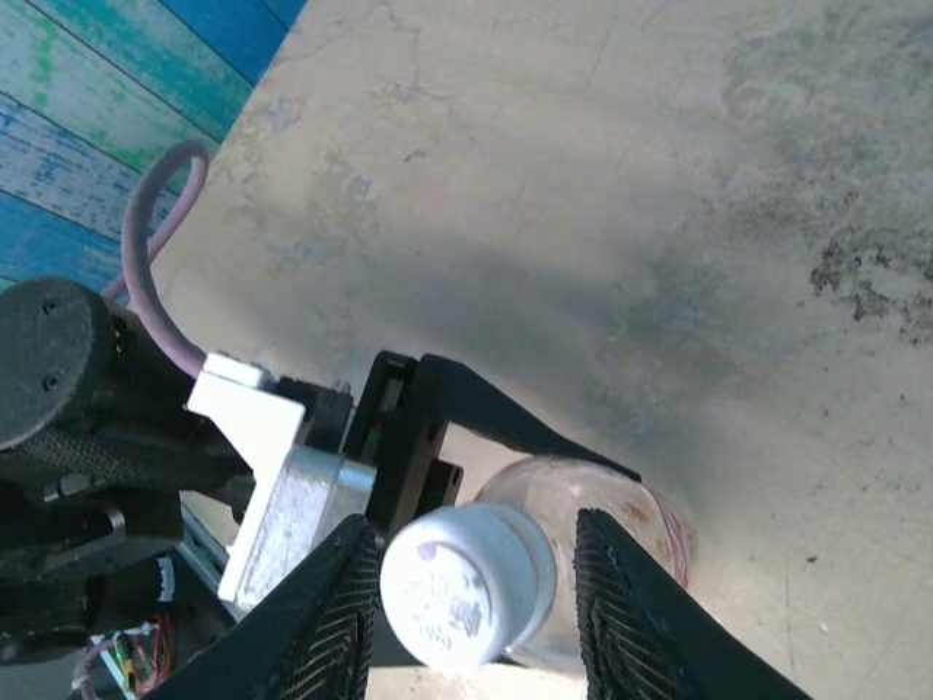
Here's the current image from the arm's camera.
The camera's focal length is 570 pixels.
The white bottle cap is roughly 38 mm across.
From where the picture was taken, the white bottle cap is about 109 mm away.
